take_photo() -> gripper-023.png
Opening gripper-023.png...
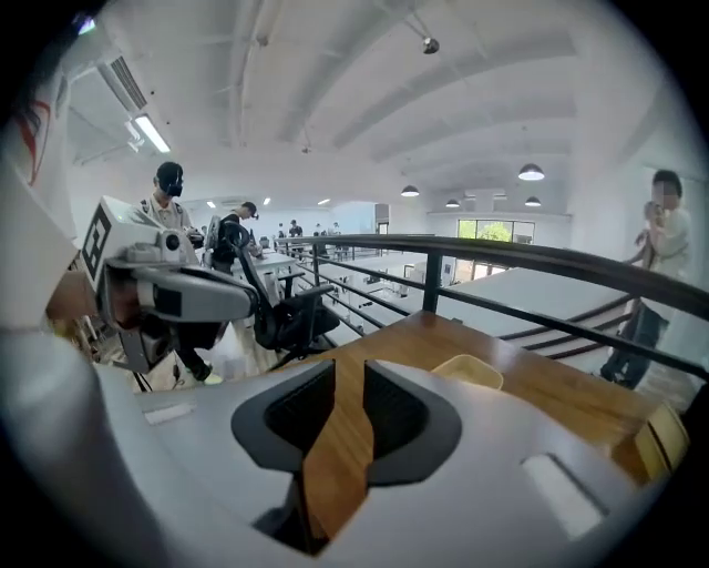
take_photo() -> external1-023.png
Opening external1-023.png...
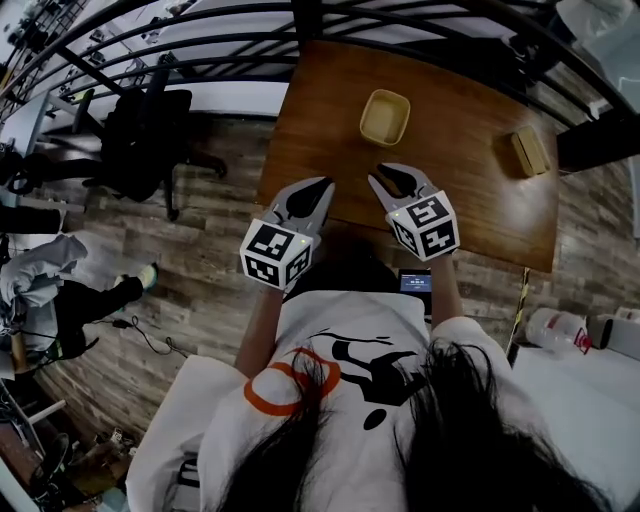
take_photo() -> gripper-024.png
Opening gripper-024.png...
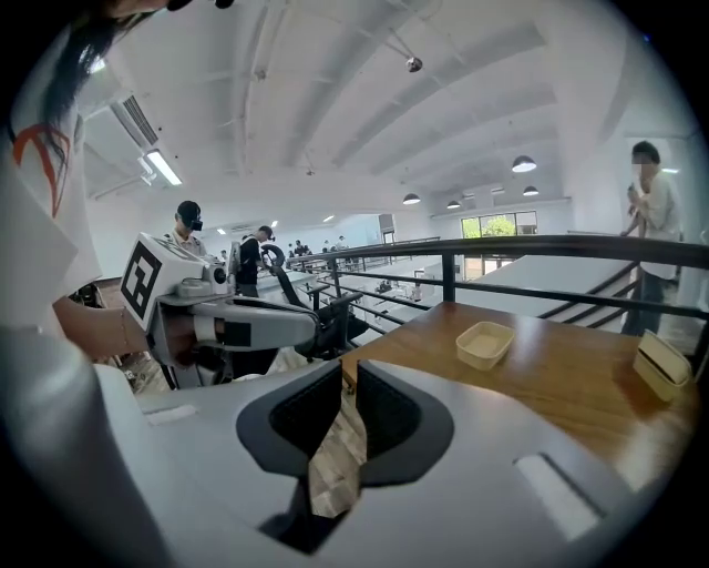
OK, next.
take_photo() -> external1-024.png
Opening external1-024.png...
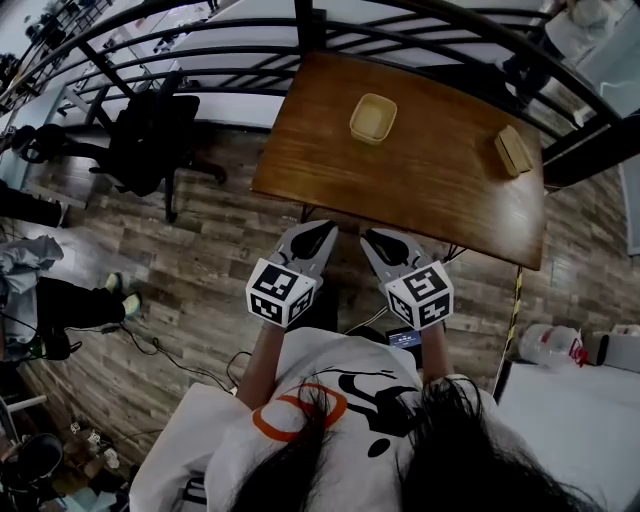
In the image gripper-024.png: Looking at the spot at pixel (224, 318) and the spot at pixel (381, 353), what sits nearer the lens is the spot at pixel (224, 318).
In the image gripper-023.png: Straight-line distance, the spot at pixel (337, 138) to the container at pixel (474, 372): 4.8 m.
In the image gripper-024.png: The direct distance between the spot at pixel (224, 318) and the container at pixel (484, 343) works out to 0.6 m.
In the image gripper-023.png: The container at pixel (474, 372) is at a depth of 0.3 m.
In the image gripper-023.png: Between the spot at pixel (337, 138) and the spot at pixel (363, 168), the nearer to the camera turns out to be the spot at pixel (337, 138).
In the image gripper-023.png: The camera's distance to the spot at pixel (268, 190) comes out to 3.5 m.
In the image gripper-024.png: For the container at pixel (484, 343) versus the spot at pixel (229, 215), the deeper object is the spot at pixel (229, 215).
